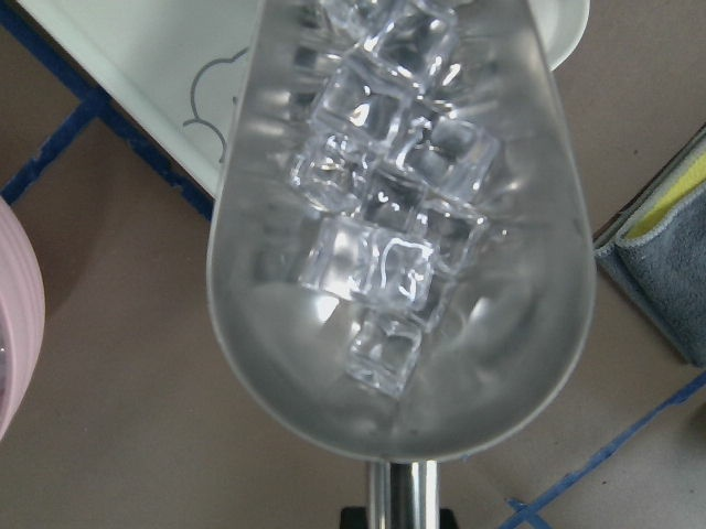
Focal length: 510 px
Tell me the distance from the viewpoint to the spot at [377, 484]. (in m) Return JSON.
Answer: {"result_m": 0.111}
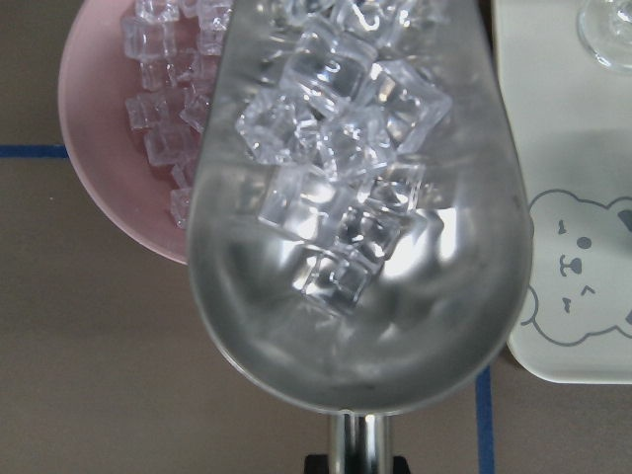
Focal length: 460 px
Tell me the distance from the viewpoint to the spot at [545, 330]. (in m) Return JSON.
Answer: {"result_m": 0.296}
